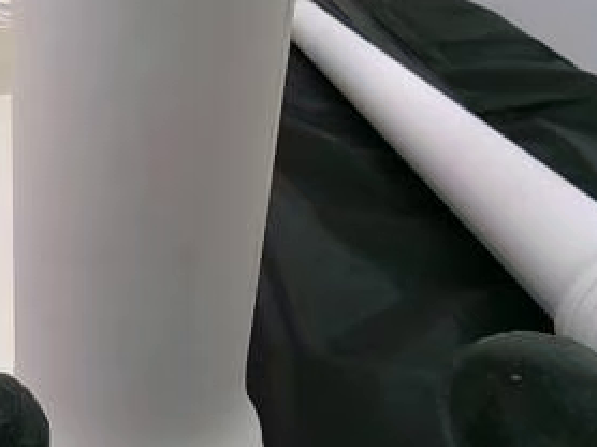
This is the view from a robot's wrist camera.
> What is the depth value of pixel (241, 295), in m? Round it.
0.13 m.
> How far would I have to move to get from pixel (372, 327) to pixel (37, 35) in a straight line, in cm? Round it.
Close to 19 cm.
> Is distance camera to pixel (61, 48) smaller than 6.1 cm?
No.
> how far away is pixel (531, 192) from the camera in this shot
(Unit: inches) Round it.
It's 11 in away.
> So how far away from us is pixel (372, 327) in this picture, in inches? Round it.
11 in from the camera.
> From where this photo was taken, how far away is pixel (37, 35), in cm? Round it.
The depth is 11 cm.
